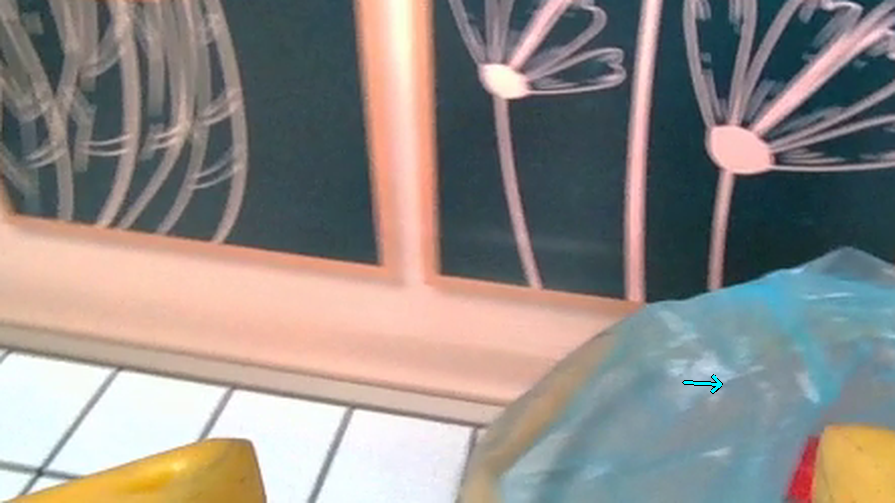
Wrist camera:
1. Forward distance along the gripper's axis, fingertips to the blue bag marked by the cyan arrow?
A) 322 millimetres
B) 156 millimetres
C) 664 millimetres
B
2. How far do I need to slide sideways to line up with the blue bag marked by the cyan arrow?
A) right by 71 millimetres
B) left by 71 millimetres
A
